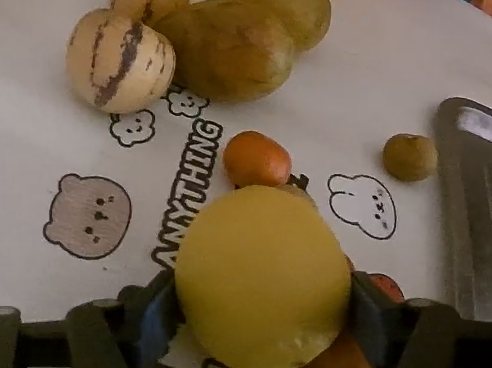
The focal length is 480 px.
If the robot picked up the small orange fruit at (252, 158) and set it down at the large round pale-yellow fruit at (263, 273), would the object move farther from the camera or closer to the camera?
=> Closer
which way does the striped pale fruit at (120, 65) need to move to get to the large round pale-yellow fruit at (263, 273)? left or right?
=> Right
To get to the small orange fruit at (252, 158), what vertical direction in the photo does the large round pale-yellow fruit at (263, 273) need to move in?
=> Up
Would a finger opening of 0.1 m be wide enough for the large round pale-yellow fruit at (263, 273)? Return a boolean.
=> True
Which 3D move takes the small orange fruit at (252, 158) to the striped pale fruit at (120, 65), stated as camera left/right, up/down and forward/back distances?
=> 0.053 m left, 0.037 m up, 0.016 m back
